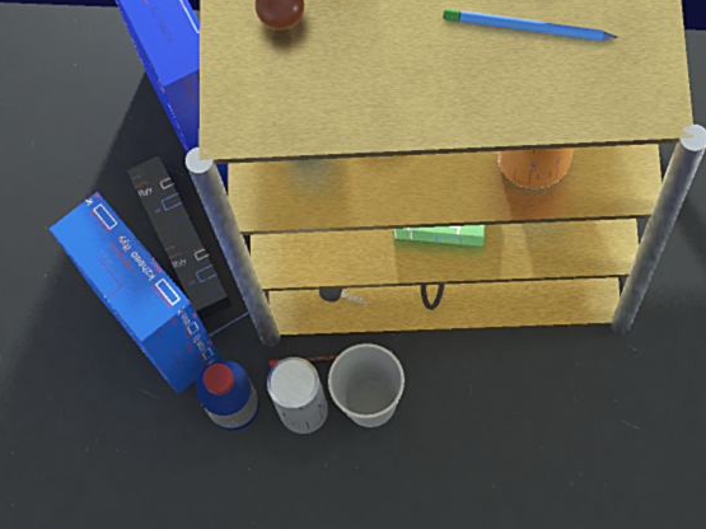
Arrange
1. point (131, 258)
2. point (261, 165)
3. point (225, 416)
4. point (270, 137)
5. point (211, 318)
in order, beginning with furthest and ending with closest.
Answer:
point (211, 318), point (225, 416), point (131, 258), point (261, 165), point (270, 137)

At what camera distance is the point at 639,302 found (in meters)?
1.603

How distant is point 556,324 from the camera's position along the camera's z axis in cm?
171.3

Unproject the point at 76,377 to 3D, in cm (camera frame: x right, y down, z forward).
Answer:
(-30.8, 12.6, 173.4)

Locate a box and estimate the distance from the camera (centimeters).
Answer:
[166,46], 152.1 centimeters

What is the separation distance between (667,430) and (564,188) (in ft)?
1.333

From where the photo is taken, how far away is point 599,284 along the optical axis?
1722mm

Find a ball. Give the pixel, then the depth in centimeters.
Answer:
(279, 4), 122.7 centimeters

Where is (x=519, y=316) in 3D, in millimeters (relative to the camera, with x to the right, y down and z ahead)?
(183, 57, 1716)

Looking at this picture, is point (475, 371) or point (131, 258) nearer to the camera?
point (131, 258)

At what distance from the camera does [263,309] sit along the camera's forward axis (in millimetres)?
1603

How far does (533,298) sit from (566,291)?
3.7 cm

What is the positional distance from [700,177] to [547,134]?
0.594m

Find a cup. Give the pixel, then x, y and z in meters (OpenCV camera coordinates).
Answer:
(366,383), at (0.015, 0.130, 1.709)

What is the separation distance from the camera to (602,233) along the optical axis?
155.8 centimetres

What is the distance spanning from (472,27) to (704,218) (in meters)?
0.594

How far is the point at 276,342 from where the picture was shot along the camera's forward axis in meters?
1.726

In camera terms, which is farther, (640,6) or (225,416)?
(225,416)

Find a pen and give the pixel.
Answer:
(527, 24)

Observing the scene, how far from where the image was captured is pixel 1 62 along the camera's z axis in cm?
186.0

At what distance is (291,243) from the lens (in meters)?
1.573
